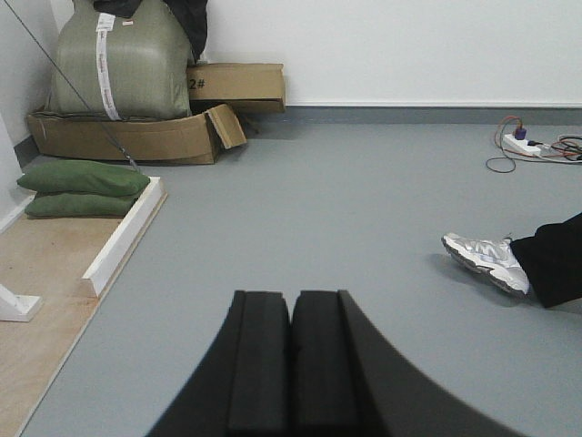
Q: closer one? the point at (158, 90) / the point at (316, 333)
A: the point at (316, 333)
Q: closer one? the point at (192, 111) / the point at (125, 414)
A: the point at (125, 414)
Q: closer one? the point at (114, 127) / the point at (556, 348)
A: the point at (556, 348)
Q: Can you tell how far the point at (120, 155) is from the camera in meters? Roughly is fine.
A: 2.2 m
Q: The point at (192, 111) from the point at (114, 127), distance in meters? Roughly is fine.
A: 0.4 m
